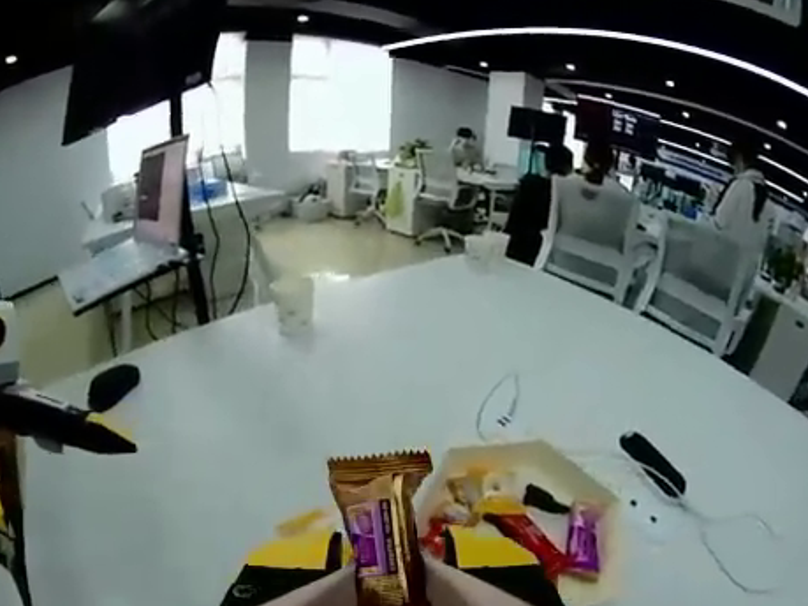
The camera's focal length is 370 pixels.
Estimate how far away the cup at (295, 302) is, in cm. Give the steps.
Physical size ≈ 9.1 cm
Edges: (289, 277), (302, 330)
Size in the image = √((302 - 289)² + (330 - 277)²) = 55 px
Depth = focal length × physical size / size in the image = 370 × 9.1 / 55 = 61.2 cm
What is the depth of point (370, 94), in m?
4.361
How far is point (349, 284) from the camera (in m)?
0.789
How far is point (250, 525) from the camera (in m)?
0.309
